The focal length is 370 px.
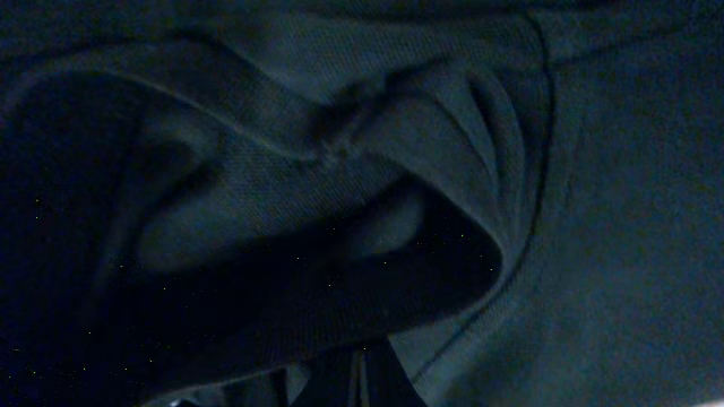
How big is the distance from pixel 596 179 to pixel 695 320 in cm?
5.0

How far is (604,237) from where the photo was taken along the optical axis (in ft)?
0.342

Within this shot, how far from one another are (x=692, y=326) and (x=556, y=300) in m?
0.037

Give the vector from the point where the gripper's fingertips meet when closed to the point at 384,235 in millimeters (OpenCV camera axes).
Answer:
(6, -25, 3)

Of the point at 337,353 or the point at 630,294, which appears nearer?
the point at 337,353

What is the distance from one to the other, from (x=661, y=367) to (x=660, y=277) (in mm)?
28

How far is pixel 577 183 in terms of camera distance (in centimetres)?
10.0

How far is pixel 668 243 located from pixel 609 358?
3.9cm

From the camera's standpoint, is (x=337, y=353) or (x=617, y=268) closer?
(x=337, y=353)

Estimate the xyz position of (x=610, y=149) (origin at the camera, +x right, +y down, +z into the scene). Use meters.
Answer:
(0.066, -0.015, 0.098)

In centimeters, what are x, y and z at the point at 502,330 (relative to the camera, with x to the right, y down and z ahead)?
(4.3, 3.9, 11.2)

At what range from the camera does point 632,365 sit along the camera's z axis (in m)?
0.109

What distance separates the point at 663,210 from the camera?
0.100m

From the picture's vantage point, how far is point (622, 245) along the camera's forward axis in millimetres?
104

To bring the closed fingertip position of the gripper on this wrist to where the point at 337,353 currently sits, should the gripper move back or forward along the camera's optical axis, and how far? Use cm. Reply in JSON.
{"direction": "back", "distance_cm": 2.2}

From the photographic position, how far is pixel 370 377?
6.4 cm

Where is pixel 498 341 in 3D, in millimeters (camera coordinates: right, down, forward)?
(42, 43, 113)

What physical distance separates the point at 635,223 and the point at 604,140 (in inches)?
1.01

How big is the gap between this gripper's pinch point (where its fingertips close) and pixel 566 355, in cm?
6.8

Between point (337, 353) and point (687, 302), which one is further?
point (687, 302)

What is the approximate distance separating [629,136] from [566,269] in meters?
0.040

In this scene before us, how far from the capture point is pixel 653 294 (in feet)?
0.345

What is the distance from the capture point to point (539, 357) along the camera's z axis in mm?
114

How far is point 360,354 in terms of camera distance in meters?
0.073
